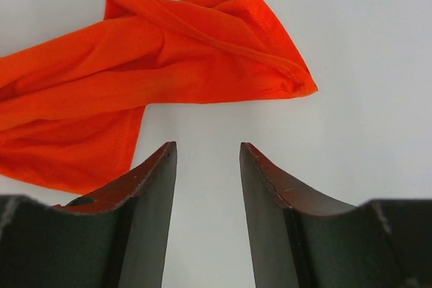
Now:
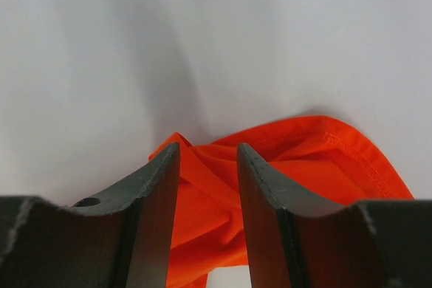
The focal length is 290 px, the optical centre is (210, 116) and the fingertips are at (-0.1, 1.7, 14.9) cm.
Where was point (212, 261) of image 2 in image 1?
[147, 79]
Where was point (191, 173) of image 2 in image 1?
[137, 5]
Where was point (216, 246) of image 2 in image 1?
[150, 65]
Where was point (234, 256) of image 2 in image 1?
[164, 79]
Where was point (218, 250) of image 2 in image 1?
[152, 68]
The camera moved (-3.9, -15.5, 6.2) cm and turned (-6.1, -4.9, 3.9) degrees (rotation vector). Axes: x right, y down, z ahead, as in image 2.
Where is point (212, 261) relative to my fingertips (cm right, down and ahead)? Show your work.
In image 1: (147, 79)
Lens distortion: small
Corrected for the turn = (147, 79) rotated by (6.1, 4.9, -3.9) degrees = (168, 51)
Disparity in y = 51 − 261 = -210 px
Pixels from centre = 51 − 116 = -65 px
Depth = (focal length × move down − pixels from centre × move ahead) / disparity = (290 × (-15.5) − (-65) × 6.2) / (-210) = (-4495 − (-403)) / (-210) = -4092 / (-210) = 19.5 cm
Right of the camera ≈ 0.1 cm
Down from the camera ≈ 9.9 cm
From the fingertips = (right, down, depth) − fingertips = (0.1, 9.9, 19.5) − (-0.1, 1.7, 14.9) = (0.2, 8.2, 4.6) cm
Between the fingers? no
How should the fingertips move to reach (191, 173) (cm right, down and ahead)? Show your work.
In image 1: (137, 5)
Lens distortion: small
Corrected for the turn = (137, 5) rotated by (6.1, 4.9, -3.9) degrees = (152, -25)
Disparity in y = -25 − 173 = -198 px
Pixels from centre = -25 − 116 = -141 px
Depth = (focal length × move down − pixels from centre × move ahead) / disparity = (290 × (-15.5) − (-141) × 6.2) / (-198) = (-4495 − (-874.2)) / (-198) = -3620.8 / (-198) = 18.3 cm
Right of the camera = (x − centre x) × depth / focal length = (191 − 210) × 18.3 / 290 = -1.2 cm
Down from the camera = (y − centre y) × depth / focal length = (173 − 116) × 18.3 / 290 = 3.6 cm
From the fingertips = (right, down, depth) − fingertips = (-1.2, 3.6, 18.3) − (-0.1, 1.7, 14.9) = (-1.1, 1.9, 3.4) cm
Between the fingers? no
